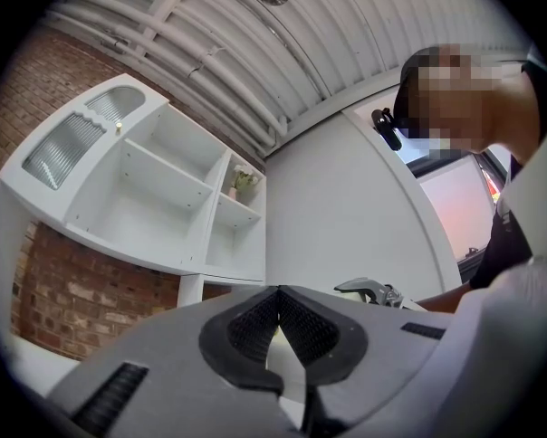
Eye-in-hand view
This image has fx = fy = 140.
Which lies at the greater depth: the spot at (206, 194) or the spot at (170, 170)?
=> the spot at (206, 194)
distance camera the spot at (292, 233)
(in mm) A rough figure will do.
=> ~1081 millimetres
Compute the depth of the spot at (287, 146) in camera coordinates. (in mm) A rough figure will do.
=> ~1620 millimetres
Is the spot at (350, 151) at less than 2000 millimetres from the camera? Reply YES or NO.
=> YES
what's the real distance the spot at (170, 170) to the spot at (350, 151)
(in mm) A rough figure will do.
=> ~1246 millimetres
